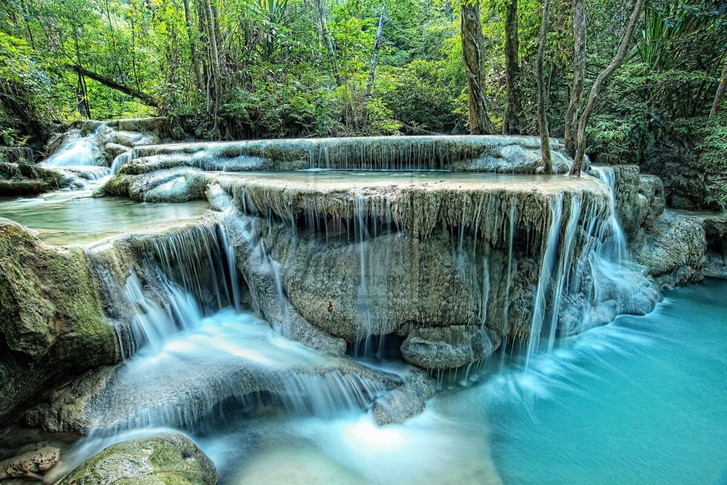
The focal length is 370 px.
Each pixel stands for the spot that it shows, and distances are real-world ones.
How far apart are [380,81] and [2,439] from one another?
12.4m

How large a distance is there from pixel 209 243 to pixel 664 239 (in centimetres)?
789

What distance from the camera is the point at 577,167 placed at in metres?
5.67

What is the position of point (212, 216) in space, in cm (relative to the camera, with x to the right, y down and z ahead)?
(-202, -35, 500)

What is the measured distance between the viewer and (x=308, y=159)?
25.1 ft

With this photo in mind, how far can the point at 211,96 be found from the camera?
10.6 m

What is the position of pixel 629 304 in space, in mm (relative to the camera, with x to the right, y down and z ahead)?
(4267, 997, 6008)

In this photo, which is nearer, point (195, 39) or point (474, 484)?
point (474, 484)

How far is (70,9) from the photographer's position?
12.2 metres

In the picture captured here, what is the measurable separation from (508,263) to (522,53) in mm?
6849

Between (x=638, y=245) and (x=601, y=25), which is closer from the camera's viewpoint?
(x=638, y=245)

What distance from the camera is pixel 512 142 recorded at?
22.2 ft

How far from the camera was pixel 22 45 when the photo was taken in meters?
9.02

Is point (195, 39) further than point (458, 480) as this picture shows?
Yes

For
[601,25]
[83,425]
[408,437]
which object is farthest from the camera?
[601,25]

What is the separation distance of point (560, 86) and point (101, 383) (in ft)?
32.6

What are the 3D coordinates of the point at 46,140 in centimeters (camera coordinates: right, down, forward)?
(-905, -291, 1067)

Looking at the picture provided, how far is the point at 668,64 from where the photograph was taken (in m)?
8.02

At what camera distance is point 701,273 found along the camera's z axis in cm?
724

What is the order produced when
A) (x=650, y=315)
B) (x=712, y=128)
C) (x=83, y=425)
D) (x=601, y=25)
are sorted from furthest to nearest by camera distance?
(x=601, y=25)
(x=712, y=128)
(x=650, y=315)
(x=83, y=425)

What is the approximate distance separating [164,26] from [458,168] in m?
9.92

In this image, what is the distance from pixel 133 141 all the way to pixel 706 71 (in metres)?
13.0

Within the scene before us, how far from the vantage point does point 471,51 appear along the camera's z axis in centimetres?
888
